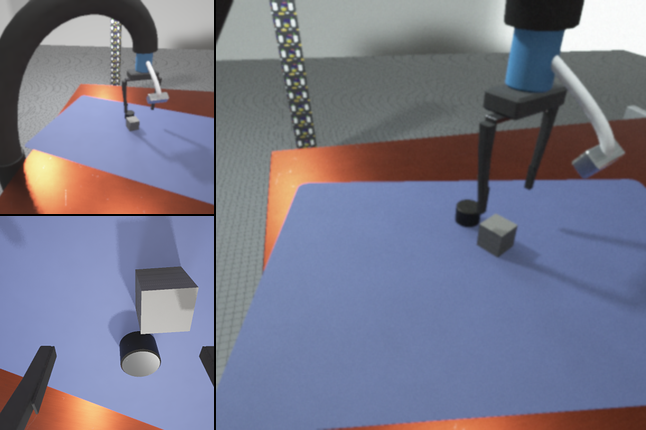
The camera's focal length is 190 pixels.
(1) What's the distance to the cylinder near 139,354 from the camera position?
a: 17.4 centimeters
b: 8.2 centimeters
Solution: a
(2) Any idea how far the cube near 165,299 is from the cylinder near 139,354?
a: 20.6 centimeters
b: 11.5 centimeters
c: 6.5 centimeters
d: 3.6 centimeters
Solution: c
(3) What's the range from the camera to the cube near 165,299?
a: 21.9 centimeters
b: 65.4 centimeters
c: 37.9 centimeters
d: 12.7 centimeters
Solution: d
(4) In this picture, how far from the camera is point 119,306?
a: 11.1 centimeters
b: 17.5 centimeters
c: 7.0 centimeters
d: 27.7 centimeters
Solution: b
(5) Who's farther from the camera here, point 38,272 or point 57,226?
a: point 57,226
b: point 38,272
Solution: b
